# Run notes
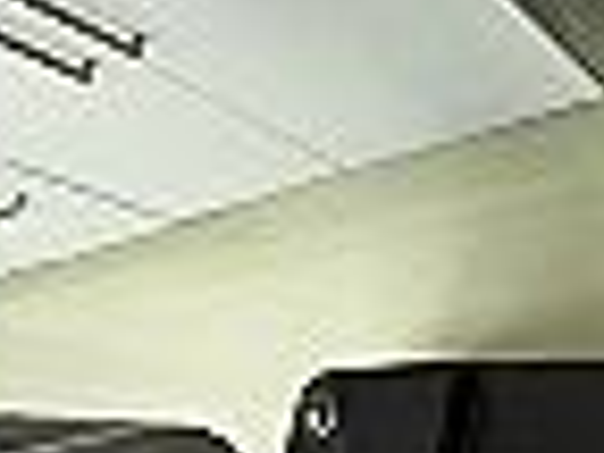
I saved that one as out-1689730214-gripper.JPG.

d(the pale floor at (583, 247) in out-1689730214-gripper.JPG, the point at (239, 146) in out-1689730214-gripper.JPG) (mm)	570
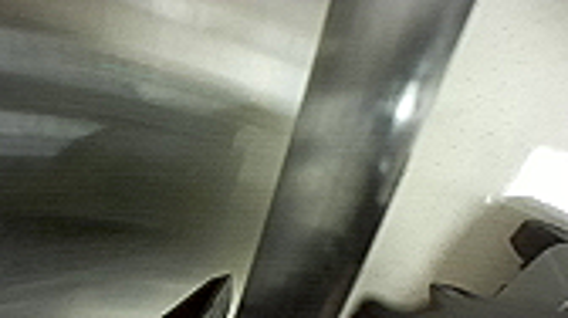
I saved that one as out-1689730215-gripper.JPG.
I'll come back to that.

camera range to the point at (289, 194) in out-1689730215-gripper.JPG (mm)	101
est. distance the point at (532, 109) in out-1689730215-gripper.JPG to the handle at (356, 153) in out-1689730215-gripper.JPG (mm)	748
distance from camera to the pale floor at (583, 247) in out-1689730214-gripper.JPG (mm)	1020
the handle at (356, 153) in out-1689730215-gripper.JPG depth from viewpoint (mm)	94
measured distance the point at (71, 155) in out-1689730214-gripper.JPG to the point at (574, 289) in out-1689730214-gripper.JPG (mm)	864
